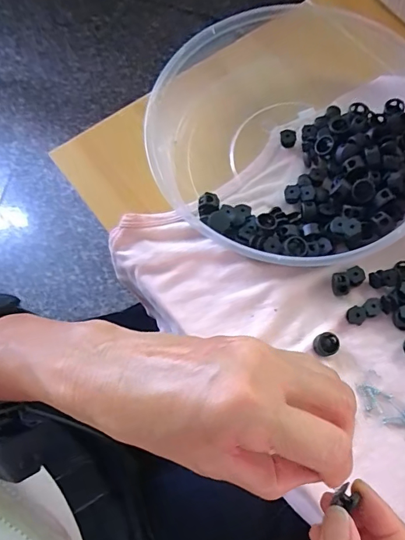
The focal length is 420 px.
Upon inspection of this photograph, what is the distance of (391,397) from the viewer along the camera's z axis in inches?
10.86

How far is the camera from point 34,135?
1.147 m

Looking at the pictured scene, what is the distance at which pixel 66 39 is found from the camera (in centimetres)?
124.2

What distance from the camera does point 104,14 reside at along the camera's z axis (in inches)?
52.36

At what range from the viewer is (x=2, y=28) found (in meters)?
1.278

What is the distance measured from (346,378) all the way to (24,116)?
1.125 meters

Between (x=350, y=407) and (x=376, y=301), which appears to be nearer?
(x=350, y=407)

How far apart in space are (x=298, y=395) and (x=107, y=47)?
4.109ft

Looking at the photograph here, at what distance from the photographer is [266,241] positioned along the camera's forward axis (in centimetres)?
32.0

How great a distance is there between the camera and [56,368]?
0.202 meters

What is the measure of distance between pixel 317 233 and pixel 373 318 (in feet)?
0.256

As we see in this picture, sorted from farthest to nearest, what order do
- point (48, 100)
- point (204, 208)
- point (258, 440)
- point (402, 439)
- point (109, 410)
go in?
1. point (48, 100)
2. point (204, 208)
3. point (402, 439)
4. point (109, 410)
5. point (258, 440)

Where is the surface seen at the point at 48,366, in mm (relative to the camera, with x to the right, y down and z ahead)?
(-72, 47, 204)

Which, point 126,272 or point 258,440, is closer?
point 258,440

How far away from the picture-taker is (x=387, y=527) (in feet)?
0.559

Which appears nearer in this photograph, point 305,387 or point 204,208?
point 305,387

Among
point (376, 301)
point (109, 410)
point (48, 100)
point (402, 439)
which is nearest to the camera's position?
point (109, 410)

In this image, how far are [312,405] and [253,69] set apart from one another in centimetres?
34.6

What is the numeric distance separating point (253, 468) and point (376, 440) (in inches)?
5.27

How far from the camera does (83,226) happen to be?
102.4 centimetres

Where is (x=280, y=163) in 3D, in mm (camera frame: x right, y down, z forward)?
(69, -88, 377)

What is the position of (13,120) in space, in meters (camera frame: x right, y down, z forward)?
(-0.453, -0.352, 1.175)

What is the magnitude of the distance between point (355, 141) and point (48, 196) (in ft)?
2.833
